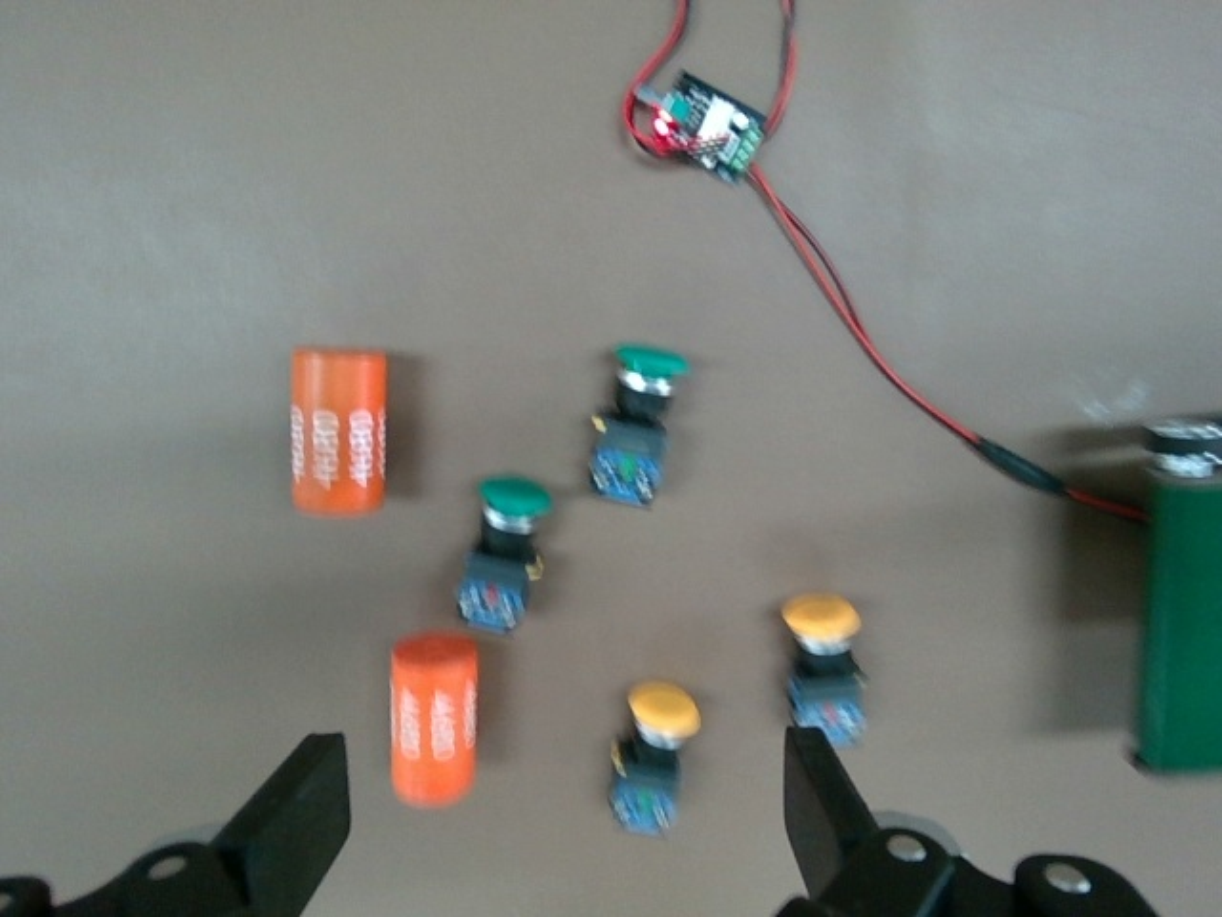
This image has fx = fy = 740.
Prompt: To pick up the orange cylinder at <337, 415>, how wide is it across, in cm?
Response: approx. 4.5 cm

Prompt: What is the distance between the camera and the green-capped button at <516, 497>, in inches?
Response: approx. 15.1 in

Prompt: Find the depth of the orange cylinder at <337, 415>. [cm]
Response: approx. 36.0 cm

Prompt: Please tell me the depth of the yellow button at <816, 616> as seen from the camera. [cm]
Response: approx. 40.1 cm

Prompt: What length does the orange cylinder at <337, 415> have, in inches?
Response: approx. 3.2 in

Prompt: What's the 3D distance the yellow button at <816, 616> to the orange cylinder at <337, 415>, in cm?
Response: approx. 27.0 cm

